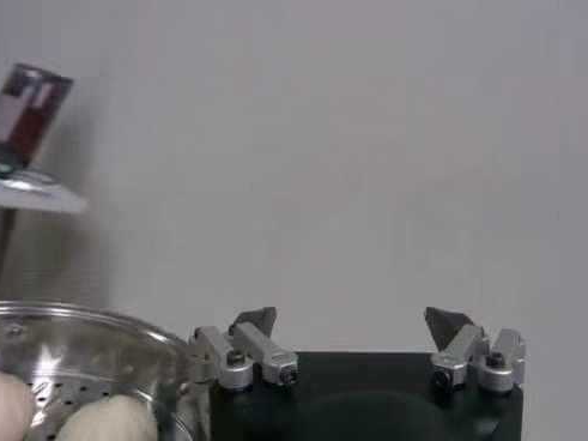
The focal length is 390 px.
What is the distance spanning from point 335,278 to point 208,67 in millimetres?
495

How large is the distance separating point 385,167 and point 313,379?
364mm

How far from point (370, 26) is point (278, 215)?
0.29 m

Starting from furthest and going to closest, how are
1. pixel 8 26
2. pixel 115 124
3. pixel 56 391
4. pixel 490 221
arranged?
1. pixel 8 26
2. pixel 115 124
3. pixel 56 391
4. pixel 490 221

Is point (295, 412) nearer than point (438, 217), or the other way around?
point (295, 412)

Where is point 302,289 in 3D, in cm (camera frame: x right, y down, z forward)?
(1.3, 9.4, 53.8)

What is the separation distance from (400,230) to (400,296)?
0.07m

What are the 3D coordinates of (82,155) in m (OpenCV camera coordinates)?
(-0.551, -0.171, 1.083)

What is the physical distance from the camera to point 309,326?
522mm

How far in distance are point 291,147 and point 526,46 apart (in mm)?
327

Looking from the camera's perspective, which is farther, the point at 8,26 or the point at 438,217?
the point at 8,26

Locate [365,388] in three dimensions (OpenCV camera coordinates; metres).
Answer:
(0.026, 0.061, 0.139)

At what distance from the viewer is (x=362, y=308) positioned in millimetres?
467

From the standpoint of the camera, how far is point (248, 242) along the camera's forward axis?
24.75 inches

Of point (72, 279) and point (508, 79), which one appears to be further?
point (72, 279)

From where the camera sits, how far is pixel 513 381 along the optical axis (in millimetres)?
137

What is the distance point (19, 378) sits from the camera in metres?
0.41

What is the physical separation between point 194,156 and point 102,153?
1.242ft

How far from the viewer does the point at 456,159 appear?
409 mm

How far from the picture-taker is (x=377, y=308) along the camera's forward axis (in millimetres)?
453

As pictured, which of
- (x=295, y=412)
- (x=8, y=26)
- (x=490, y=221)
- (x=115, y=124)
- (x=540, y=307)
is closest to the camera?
(x=295, y=412)

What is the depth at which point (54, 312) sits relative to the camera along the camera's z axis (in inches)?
16.67

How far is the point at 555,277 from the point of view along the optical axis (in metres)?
0.33
